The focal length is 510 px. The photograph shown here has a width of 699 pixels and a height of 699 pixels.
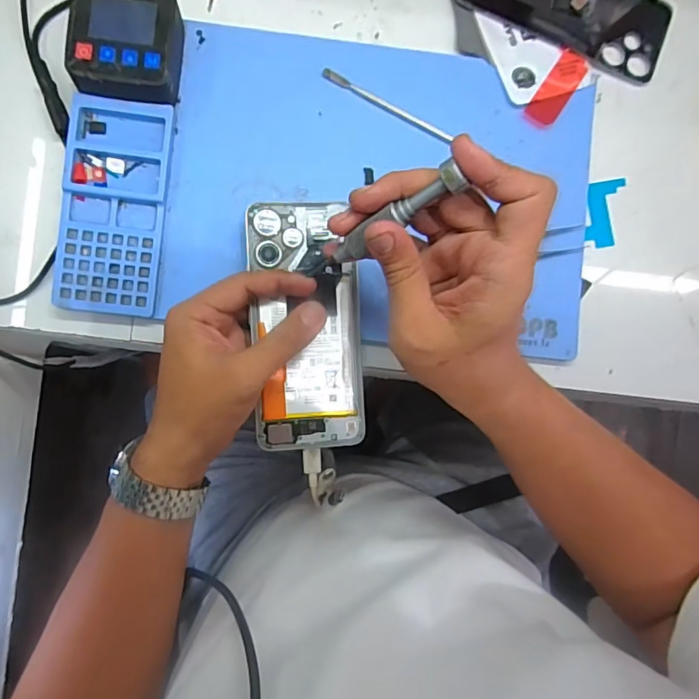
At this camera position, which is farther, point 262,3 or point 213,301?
point 262,3

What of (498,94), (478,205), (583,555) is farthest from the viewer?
(498,94)

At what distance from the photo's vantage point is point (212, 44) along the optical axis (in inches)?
14.77

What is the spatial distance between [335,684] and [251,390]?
156 millimetres

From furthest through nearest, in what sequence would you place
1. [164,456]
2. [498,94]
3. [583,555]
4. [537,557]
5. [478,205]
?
[537,557], [498,94], [583,555], [164,456], [478,205]

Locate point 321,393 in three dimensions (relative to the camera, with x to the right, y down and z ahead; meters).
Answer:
(-0.021, 0.031, 0.346)

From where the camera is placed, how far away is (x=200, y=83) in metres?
0.370

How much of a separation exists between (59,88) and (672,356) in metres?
0.501

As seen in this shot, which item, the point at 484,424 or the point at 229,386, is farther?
the point at 484,424

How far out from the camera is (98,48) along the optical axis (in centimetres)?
33.2

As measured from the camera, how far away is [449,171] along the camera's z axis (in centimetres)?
25.5

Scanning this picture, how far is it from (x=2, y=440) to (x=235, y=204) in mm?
272

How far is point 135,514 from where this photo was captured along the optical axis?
30.0 centimetres

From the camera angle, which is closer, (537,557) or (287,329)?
(287,329)

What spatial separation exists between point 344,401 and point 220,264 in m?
0.134

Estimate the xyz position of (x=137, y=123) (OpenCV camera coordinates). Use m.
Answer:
(-0.154, -0.161, 0.358)

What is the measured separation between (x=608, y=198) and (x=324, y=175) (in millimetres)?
221

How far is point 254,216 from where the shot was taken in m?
0.340

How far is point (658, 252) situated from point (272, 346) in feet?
1.038

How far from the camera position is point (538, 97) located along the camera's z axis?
1.317 feet

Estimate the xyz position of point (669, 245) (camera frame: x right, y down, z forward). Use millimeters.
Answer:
(243, -78, 421)

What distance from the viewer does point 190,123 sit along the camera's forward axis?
36.6 centimetres

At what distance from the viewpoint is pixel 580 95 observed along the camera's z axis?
409mm
